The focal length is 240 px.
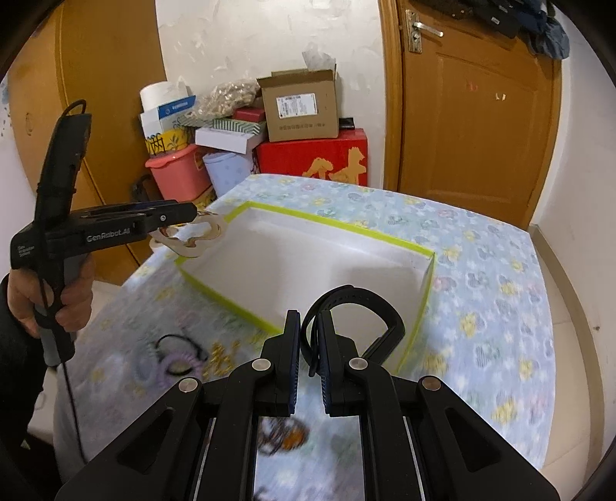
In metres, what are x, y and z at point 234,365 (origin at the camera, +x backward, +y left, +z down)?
(-0.201, 0.068, 0.101)

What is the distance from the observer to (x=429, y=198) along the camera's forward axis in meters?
0.950

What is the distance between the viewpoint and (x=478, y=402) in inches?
5.51

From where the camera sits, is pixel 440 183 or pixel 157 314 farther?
pixel 440 183

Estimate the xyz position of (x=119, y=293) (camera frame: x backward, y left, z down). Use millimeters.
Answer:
(-284, 293, 55)

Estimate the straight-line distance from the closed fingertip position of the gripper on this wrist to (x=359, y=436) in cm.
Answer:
11.2

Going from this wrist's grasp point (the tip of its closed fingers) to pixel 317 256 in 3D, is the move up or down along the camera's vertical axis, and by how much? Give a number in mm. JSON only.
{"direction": "up", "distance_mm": 38}

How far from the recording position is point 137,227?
0.441 feet

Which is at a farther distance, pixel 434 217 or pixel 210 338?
pixel 434 217

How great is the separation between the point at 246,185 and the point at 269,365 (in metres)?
0.460

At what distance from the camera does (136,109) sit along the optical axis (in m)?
0.613

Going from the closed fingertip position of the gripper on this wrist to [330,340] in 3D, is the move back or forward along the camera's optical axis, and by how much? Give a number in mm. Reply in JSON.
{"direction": "back", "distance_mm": 39}

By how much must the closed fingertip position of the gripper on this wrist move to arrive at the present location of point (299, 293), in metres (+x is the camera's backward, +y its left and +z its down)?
(-0.126, 0.008, 0.002)

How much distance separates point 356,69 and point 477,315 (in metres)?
0.891

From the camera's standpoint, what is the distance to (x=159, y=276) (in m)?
0.301

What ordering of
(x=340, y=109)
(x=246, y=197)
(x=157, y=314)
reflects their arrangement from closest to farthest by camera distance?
(x=157, y=314)
(x=246, y=197)
(x=340, y=109)

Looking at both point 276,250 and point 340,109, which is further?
point 340,109

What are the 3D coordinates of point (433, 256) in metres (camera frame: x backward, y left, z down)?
(-0.233, -0.139, -0.002)

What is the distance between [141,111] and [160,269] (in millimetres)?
821

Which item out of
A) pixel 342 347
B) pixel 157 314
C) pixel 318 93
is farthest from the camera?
pixel 318 93

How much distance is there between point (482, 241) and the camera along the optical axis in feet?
0.921

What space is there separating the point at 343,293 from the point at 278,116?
76.4cm

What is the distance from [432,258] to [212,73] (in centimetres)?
106.4

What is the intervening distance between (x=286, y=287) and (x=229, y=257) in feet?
0.332

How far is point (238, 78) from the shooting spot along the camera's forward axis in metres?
0.737

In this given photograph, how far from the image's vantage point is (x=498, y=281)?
228 mm

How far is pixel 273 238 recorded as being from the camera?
0.328 m
